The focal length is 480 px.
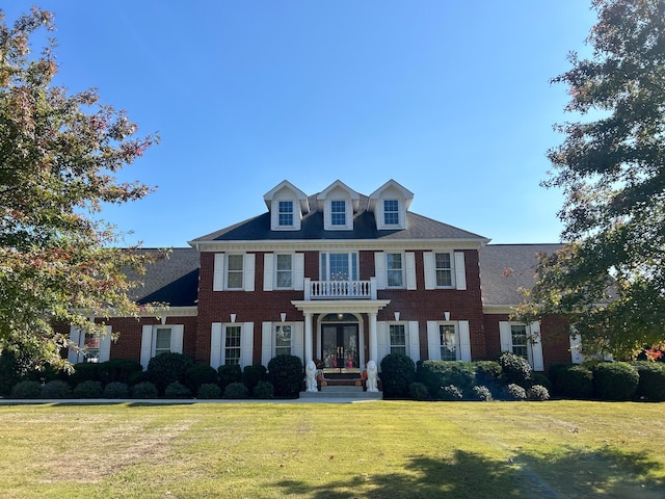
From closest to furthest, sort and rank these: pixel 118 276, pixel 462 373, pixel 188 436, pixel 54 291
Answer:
pixel 54 291 < pixel 118 276 < pixel 188 436 < pixel 462 373

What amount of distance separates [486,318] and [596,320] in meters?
12.5

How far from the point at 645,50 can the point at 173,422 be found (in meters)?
12.6

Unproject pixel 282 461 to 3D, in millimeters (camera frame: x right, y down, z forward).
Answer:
(-812, 3409, 7734)

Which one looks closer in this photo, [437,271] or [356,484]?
[356,484]

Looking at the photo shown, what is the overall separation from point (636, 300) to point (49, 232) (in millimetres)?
9278

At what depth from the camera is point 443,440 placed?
31.3 feet

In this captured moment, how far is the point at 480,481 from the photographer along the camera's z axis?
6.75 meters

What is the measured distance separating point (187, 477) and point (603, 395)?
668 inches

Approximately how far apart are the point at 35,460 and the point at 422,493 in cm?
638

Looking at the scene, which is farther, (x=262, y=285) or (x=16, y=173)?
(x=262, y=285)

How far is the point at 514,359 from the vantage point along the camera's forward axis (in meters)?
19.1

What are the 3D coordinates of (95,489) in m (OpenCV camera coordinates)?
(-3.16, 3.19, 6.39)

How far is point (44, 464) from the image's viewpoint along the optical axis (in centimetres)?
773

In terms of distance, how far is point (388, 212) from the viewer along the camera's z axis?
72.0 feet

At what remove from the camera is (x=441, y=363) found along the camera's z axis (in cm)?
1862

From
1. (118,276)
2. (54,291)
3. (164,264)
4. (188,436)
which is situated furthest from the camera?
(164,264)

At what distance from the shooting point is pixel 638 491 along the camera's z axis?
6.55 metres

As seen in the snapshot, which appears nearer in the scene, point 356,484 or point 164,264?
point 356,484

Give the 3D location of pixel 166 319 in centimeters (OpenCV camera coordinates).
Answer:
(-733, 310, 2122)

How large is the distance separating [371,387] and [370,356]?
151cm

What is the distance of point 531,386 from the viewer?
1842 cm

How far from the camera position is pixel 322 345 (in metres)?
21.2
